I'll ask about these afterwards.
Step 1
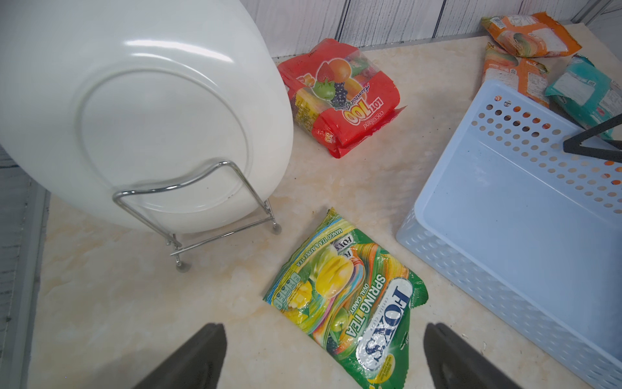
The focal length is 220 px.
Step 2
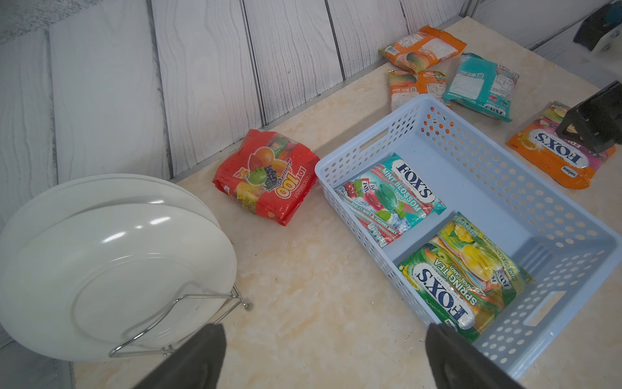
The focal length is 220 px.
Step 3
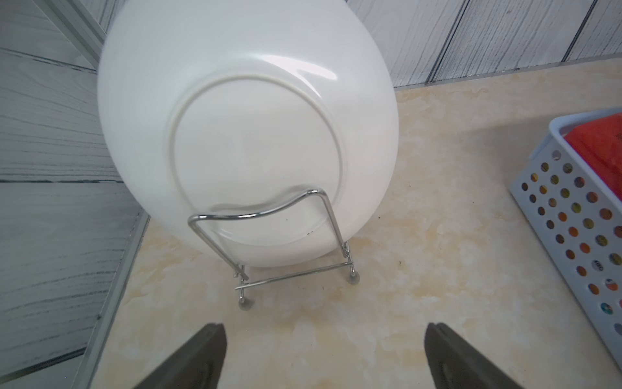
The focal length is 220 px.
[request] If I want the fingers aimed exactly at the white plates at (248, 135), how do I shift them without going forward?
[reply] Left by 41 mm, up by 65 mm.
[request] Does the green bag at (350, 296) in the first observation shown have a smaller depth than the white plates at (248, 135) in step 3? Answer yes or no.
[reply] No.
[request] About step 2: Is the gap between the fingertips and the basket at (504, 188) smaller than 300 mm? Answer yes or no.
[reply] No.
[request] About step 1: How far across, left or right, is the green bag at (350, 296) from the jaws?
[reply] Right by 36 mm.
